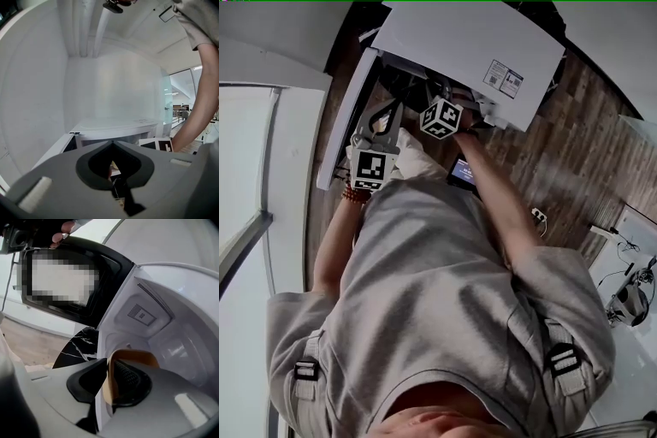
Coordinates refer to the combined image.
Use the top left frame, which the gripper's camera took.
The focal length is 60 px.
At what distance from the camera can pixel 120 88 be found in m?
1.171

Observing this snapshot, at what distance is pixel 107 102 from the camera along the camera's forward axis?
1105 mm

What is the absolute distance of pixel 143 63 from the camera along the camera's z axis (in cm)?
136.3

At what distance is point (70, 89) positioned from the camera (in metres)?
0.945

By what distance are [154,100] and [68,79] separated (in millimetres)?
1929

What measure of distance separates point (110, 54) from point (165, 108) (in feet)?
6.834

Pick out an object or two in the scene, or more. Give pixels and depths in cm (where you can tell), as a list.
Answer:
- white wall (31, 98)
- microwave (112, 126): 24.8 cm

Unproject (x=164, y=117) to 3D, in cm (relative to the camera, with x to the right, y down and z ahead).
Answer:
(168.0, 23.3, 158.3)

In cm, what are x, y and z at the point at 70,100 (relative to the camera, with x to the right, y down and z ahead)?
(-62.9, -14.0, 94.9)

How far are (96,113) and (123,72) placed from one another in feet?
3.251

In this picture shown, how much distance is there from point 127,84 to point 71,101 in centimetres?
107.3

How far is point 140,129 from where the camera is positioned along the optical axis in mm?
229

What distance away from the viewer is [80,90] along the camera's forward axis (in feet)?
3.239

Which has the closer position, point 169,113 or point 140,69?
point 140,69

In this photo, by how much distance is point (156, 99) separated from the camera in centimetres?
146.9

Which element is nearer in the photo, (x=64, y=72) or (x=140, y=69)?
(x=64, y=72)

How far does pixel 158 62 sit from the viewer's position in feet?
5.894

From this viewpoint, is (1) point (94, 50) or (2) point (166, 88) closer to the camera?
(1) point (94, 50)
